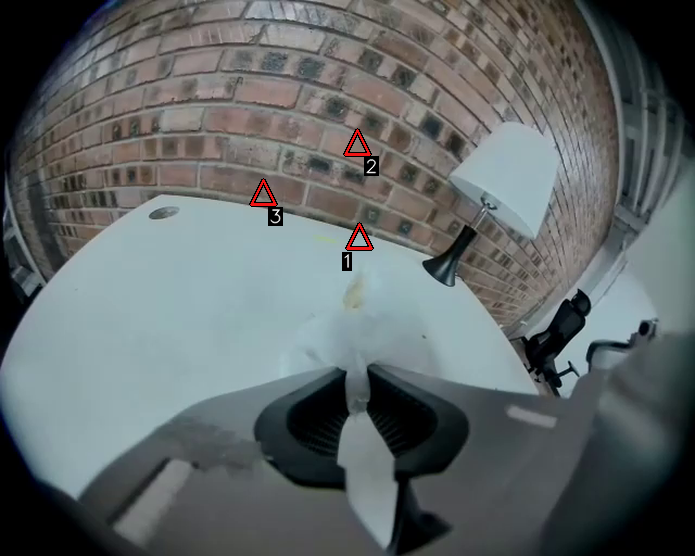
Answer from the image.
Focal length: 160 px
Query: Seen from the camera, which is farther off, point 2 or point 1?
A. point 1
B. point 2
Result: A
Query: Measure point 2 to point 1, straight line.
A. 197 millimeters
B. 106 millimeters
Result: A
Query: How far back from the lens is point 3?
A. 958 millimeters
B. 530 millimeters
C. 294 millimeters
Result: C
